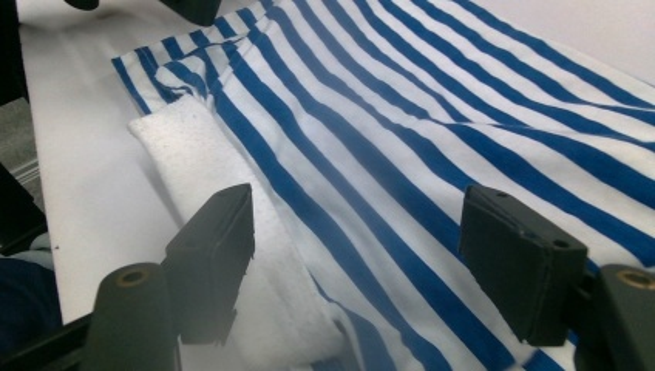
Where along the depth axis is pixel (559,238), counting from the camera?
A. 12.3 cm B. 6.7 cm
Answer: B. 6.7 cm
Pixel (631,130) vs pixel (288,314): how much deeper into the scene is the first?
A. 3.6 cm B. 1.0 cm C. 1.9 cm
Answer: A. 3.6 cm
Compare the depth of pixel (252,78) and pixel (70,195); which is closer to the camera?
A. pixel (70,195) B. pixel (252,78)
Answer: A. pixel (70,195)
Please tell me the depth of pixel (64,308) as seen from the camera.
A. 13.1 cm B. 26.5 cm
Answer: A. 13.1 cm
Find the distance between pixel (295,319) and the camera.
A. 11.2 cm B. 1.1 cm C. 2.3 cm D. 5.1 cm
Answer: A. 11.2 cm
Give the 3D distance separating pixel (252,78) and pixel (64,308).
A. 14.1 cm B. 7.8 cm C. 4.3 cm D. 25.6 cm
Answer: A. 14.1 cm
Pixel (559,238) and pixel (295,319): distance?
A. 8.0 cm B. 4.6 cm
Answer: A. 8.0 cm
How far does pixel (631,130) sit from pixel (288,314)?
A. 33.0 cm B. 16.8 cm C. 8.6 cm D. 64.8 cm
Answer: B. 16.8 cm
